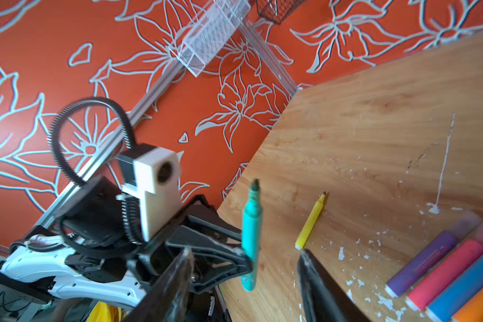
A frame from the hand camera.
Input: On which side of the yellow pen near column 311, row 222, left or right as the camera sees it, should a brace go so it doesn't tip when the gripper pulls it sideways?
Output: left
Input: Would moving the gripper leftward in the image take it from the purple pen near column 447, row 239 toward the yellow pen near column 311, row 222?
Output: yes
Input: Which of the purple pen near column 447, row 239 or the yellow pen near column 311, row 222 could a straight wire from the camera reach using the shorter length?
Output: the purple pen
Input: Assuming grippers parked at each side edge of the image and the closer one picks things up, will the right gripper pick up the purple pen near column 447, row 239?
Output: yes
